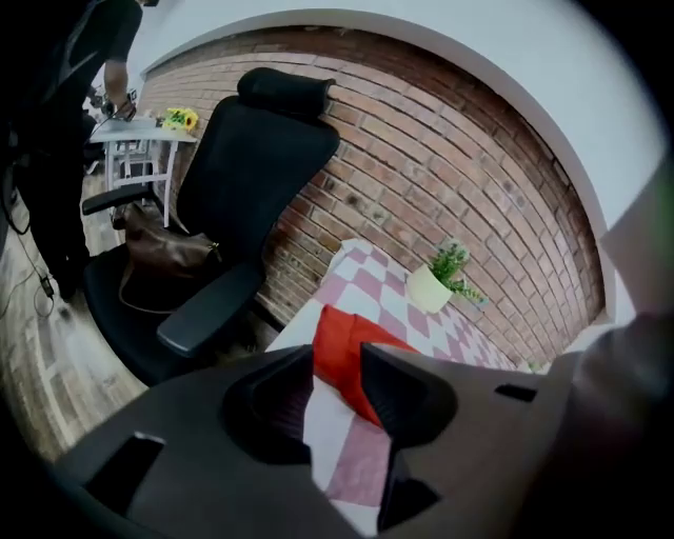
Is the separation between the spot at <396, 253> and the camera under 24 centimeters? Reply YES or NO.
NO
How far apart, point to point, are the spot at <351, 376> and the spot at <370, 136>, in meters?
0.592 meters
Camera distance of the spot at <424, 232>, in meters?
0.473 meters
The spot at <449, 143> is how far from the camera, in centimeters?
34.6 centimeters
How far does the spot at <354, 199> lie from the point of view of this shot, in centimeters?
50.3 centimeters
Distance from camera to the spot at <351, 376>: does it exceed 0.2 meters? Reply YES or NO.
NO
